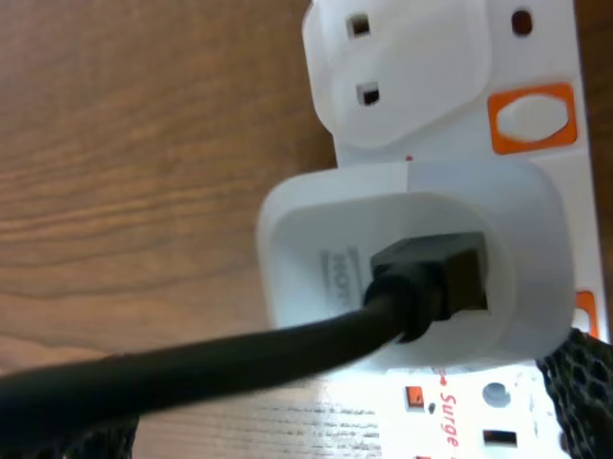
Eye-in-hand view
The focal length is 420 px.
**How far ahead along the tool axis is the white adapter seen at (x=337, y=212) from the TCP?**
10 mm or so.

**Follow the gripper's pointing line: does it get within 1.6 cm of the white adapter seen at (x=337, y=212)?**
No.

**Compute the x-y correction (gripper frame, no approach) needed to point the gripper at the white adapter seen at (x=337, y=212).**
The gripper should go 3 mm right and 37 mm up.

